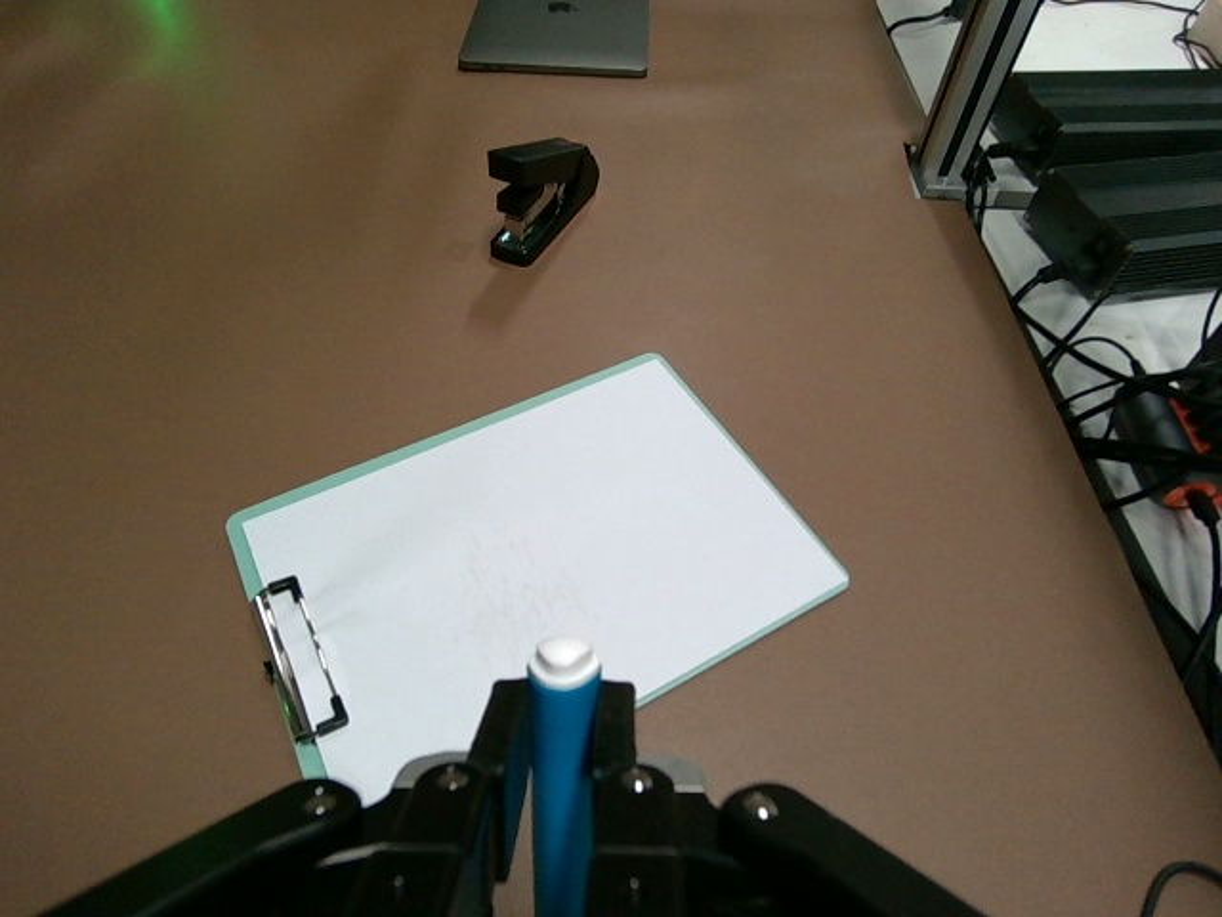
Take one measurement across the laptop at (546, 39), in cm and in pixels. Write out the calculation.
Physical size: about 21.2 cm
Opposite edges: (464, 39), (648, 39)
Size in pixels = 648 - 464 = 184 px
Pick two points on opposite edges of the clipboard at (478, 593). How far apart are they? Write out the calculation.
Physical size: about 31.0 cm
Opposite edges: (268, 674), (767, 482)
Size in pixels = sqrt((767 - 268)^2 + (674 - 482)^2) = 535 px
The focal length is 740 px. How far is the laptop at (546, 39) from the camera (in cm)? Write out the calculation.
Distance from the camera = focal length * physical size / size in pixels = 740 * 21.2 / 184 = 85.3 cm
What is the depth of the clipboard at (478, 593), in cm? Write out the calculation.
Distance from the camera = focal length * physical size / size in pixels = 740 * 31.0 / 535 = 42.9 cm
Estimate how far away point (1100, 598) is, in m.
0.438
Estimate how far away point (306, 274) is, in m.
0.591
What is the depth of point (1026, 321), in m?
0.587
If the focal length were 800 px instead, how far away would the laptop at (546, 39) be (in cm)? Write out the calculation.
Distance from the camera = focal length * physical size / size in pixels = 800 * 21.2 / 184 = 92.2 cm
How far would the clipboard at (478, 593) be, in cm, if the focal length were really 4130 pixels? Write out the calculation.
Distance from the camera = focal length * physical size / size in pixels = 4130 * 31.0 / 535 = 239.3 cm
